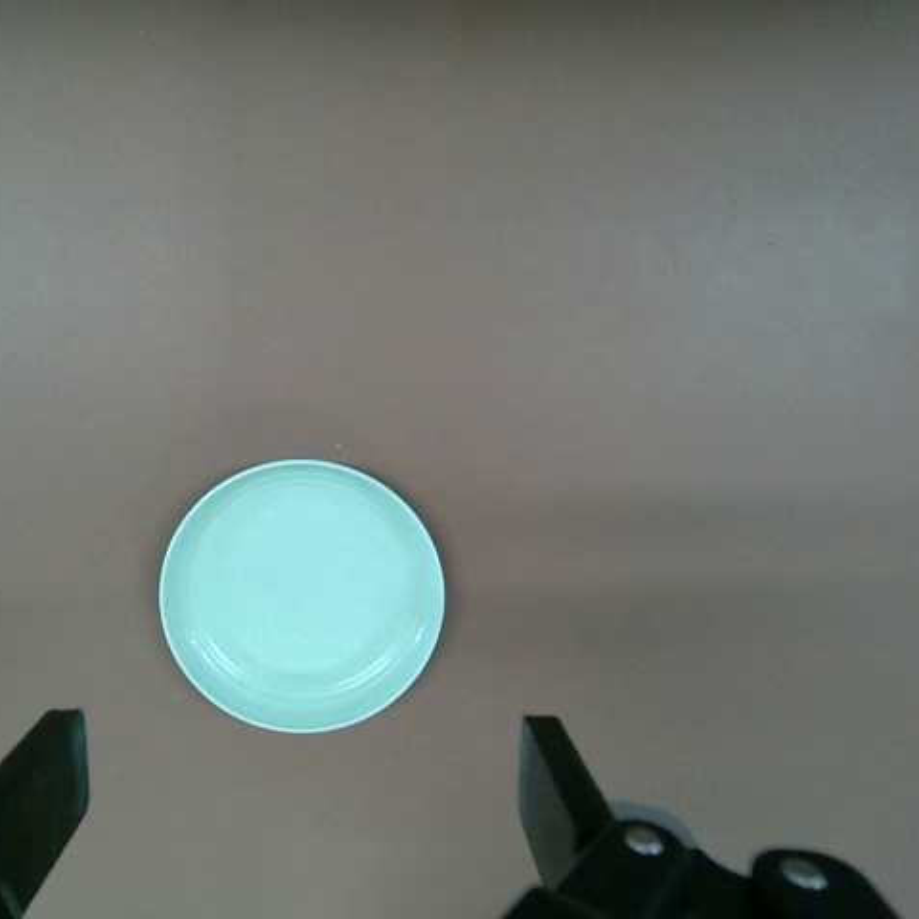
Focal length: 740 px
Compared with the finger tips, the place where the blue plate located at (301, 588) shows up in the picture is higher.
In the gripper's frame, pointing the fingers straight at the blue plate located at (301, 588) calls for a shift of 2.7 cm to the left and 7.5 cm down.
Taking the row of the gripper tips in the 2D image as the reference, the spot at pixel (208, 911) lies below it.
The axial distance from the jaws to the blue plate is 36.8 cm.
